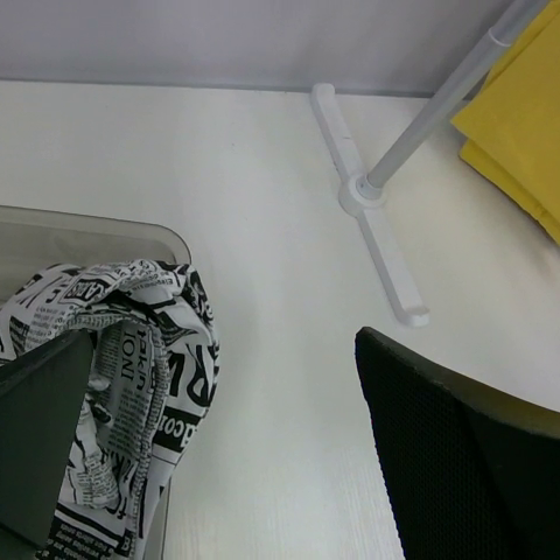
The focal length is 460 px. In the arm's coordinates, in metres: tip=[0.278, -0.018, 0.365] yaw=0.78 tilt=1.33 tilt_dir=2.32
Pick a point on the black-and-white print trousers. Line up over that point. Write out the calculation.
Black-and-white print trousers: at (140, 350)
Where the gripper would land: (185, 437)
Offset right in the image ~ -0.042 m
Offset up in the image ~ 0.075 m
Image right, in the arm's axes = (cos(yaw), sin(yaw)) = (cos(0.78), sin(0.78)) = (0.711, 0.703)
Image up, in the arm's axes = (-sin(yaw), cos(yaw)) = (-0.703, 0.711)
Move = offset right * image right + offset up * image up = -0.042 * (0.711, 0.703) + 0.075 * (-0.703, 0.711) = (-0.083, 0.024) m
Target = tip + move = (0.278, -0.018) + (-0.083, 0.024) = (0.195, 0.006) m
Length of the move = sqrt((-0.083)**2 + 0.024**2) = 0.086 m
Already lined up (within 0.02 m)? 0.086 >= 0.02, so no
